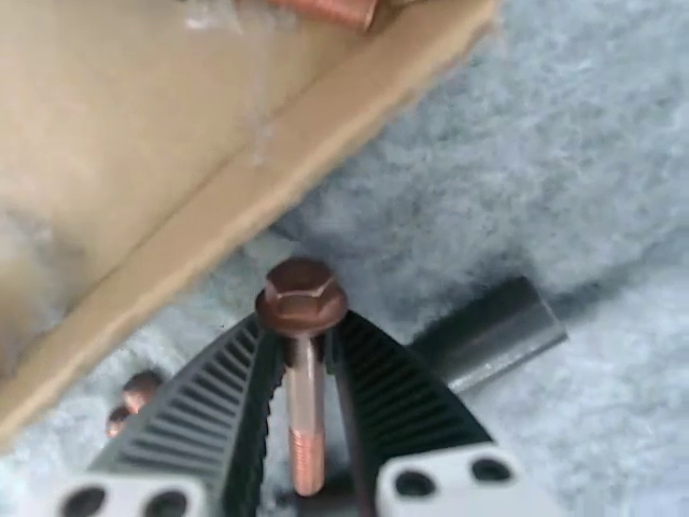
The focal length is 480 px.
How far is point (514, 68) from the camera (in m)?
0.092
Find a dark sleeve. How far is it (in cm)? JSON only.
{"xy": [495, 330], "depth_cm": 11.4}
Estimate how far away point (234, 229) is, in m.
0.073
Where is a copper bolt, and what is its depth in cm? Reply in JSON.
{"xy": [305, 377], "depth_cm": 11.5}
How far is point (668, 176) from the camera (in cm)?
10.2
